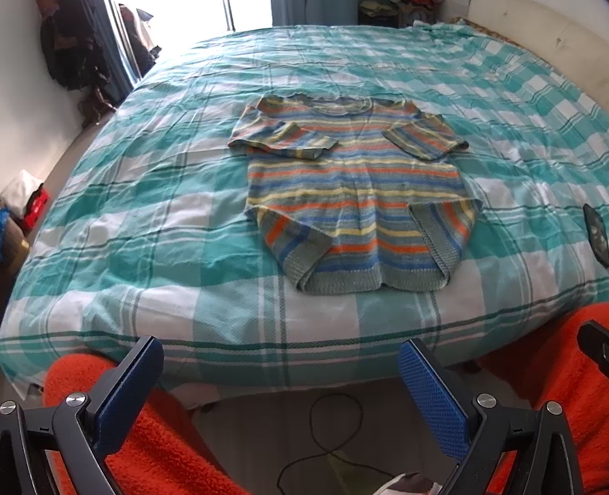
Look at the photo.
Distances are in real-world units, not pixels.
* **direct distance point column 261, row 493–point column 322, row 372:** 49.9 centimetres
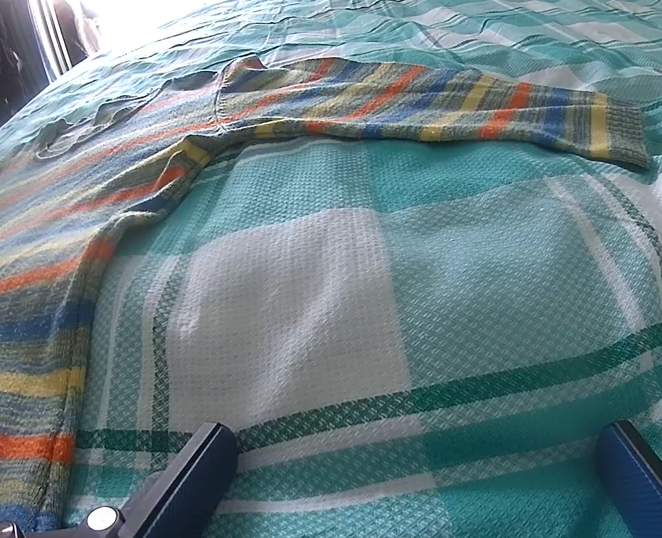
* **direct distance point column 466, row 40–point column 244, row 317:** 35.2 centimetres
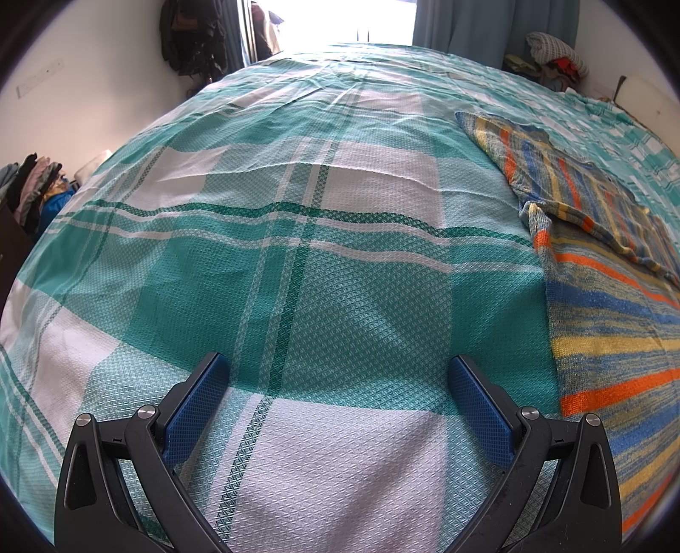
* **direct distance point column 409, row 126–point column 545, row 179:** 12.2 centimetres
